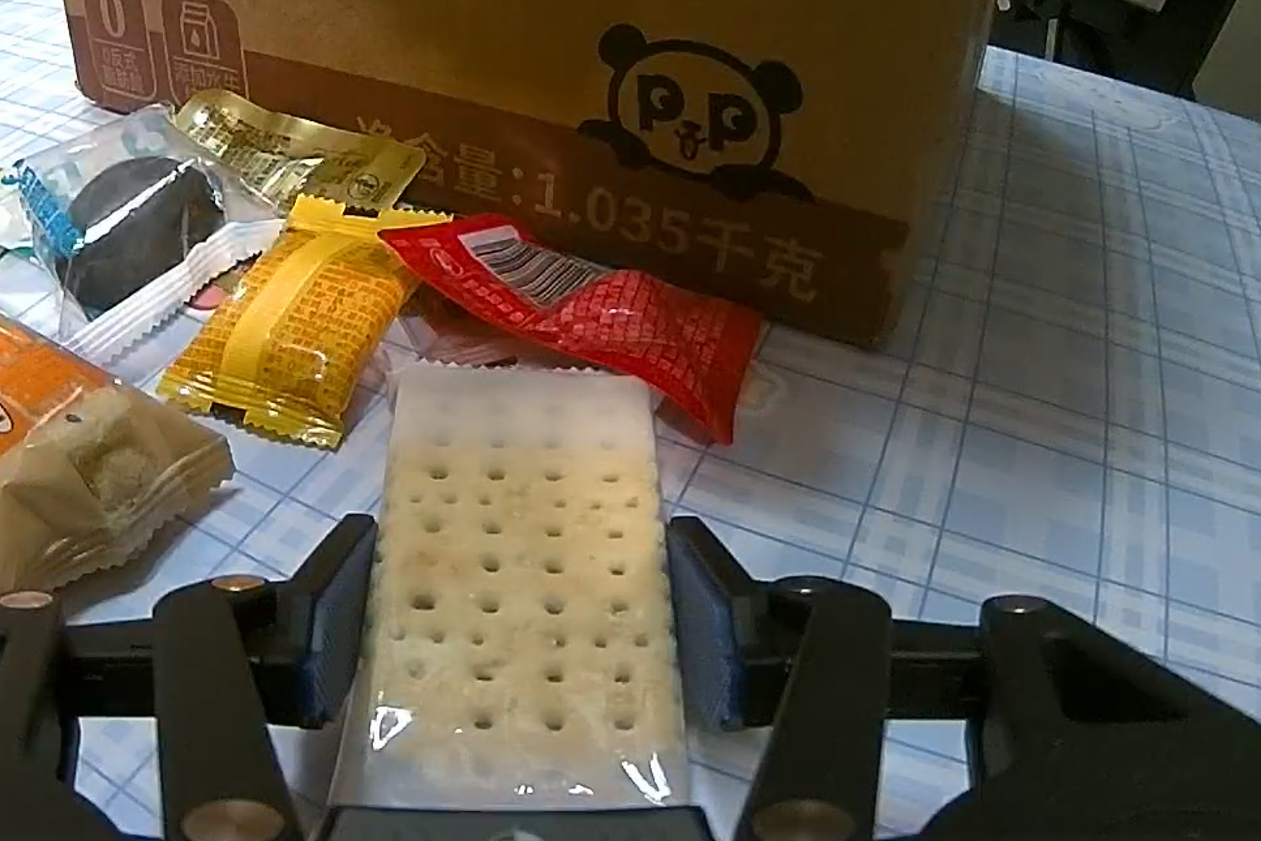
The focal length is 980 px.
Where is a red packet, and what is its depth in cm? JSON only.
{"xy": [642, 326], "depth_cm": 20.1}
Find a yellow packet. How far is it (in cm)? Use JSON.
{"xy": [279, 356], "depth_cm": 20.1}
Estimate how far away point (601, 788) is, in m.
0.107
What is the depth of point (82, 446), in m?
0.159
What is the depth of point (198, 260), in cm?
22.9
